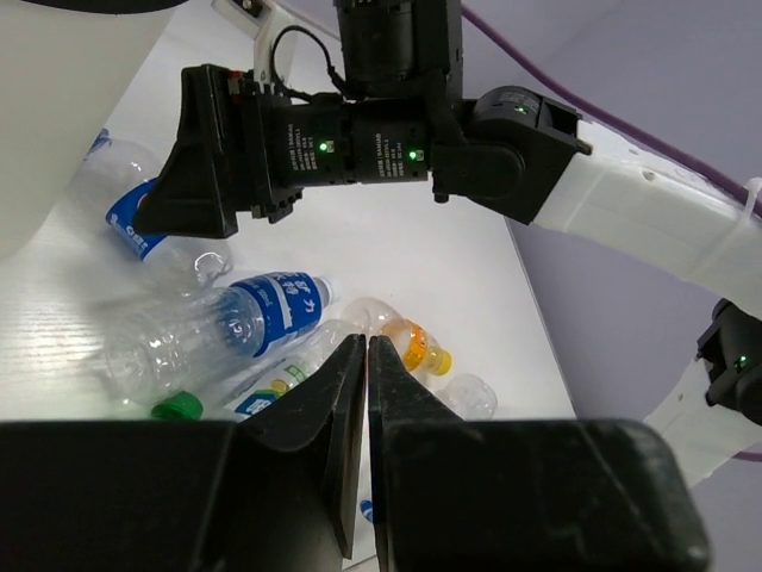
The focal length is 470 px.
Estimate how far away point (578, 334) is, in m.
0.84
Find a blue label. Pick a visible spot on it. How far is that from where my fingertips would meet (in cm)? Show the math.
Where the fingertips would meet: at (366, 343), depth: about 14.9 cm
Blue label: at (287, 297), depth: about 37.7 cm
Ahead = object depth - fingertip depth = 37.7 - 14.9 = 22.8 cm
Right of the fingertips: about -7.3 cm
Down from the fingertips: about -1.3 cm
Total distance = sqrt(ahead^2 + right^2 + down^2) = sqrt(22.8^2 + (-7.3)^2 + (-1.3)^2) = 24.0 cm
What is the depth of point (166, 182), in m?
0.30
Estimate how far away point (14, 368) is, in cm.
28.7
